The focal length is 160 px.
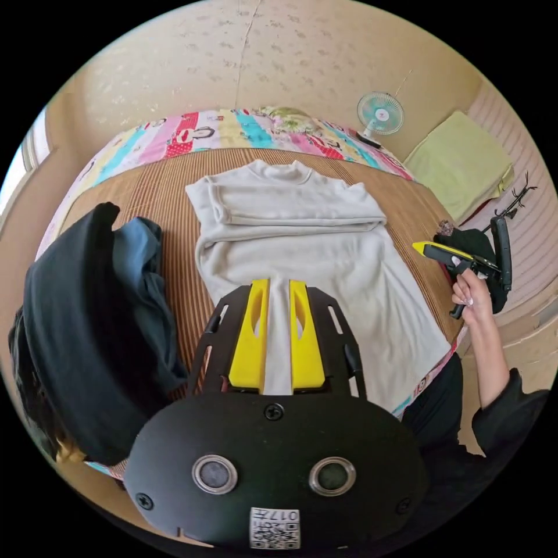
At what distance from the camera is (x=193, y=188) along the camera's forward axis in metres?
0.283

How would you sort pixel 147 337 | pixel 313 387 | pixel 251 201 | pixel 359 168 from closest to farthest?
1. pixel 313 387
2. pixel 147 337
3. pixel 251 201
4. pixel 359 168

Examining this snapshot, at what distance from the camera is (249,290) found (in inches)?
4.26

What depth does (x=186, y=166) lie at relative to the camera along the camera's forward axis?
332 mm

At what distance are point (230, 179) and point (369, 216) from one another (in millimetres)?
327

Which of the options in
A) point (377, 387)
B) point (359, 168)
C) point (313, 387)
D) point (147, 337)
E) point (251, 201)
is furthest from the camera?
point (359, 168)

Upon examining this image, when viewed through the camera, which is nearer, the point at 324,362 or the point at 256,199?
the point at 324,362

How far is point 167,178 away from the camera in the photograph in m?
0.306

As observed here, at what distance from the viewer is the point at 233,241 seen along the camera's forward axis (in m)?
0.262

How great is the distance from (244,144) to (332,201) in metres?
0.378

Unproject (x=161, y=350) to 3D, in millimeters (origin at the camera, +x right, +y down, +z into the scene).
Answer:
(-133, 74, 147)

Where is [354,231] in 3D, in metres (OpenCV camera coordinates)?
(0.160, -0.114, 0.322)

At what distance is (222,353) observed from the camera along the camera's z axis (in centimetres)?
7.0

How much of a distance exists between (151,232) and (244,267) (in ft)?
0.531

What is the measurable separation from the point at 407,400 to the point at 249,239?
417 millimetres

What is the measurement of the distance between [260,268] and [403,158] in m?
2.169

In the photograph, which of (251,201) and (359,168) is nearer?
(251,201)

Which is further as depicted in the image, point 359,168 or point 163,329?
point 359,168

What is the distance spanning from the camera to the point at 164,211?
26.5 centimetres

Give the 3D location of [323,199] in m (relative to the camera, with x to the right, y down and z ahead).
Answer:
(0.097, -0.193, 0.334)

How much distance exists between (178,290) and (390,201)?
67.4 cm

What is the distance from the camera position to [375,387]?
20.8cm

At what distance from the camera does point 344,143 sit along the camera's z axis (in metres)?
0.646
